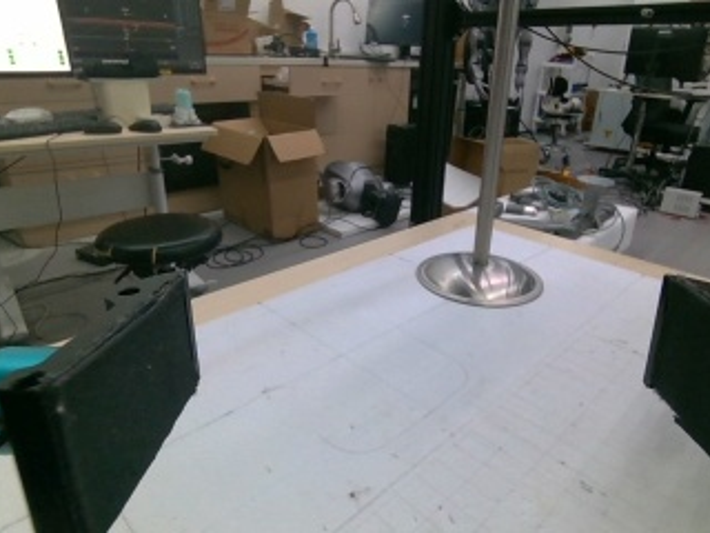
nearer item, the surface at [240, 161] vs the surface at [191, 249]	the surface at [191, 249]
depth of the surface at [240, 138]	228cm
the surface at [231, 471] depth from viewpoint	31cm
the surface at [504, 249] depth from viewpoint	67cm
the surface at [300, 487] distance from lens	30cm
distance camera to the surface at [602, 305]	52cm
